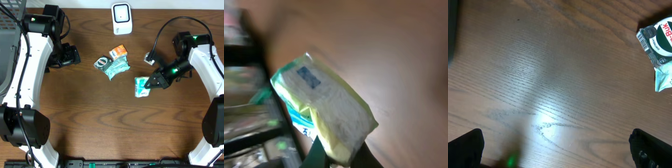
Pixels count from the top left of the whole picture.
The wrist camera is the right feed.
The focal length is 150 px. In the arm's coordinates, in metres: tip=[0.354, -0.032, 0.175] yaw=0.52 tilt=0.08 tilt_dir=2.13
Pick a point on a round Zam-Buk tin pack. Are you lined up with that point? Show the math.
Round Zam-Buk tin pack: at (670, 39)
Where the gripper would land: (554, 65)
Gap right in the image ≈ 0.165 m
Gap up in the image ≈ 0.049 m
Image right, in the arm's axes = (cos(yaw), sin(yaw)) = (cos(0.52), sin(0.52)) = (0.868, 0.497)
Image up, in the arm's axes = (-sin(yaw), cos(yaw)) = (-0.497, 0.868)
Move = gap right × image right + gap up × image up = 0.165 × (0.868, 0.497) + 0.049 × (-0.497, 0.868) = (0.119, 0.125) m
Target = tip + move = (0.354, -0.032) + (0.119, 0.125) = (0.473, 0.093) m
Length of the move = √(0.119² + 0.125²) = 0.173 m
Lined up (within 0.02 m)? 0.173 ≥ 0.02, so no
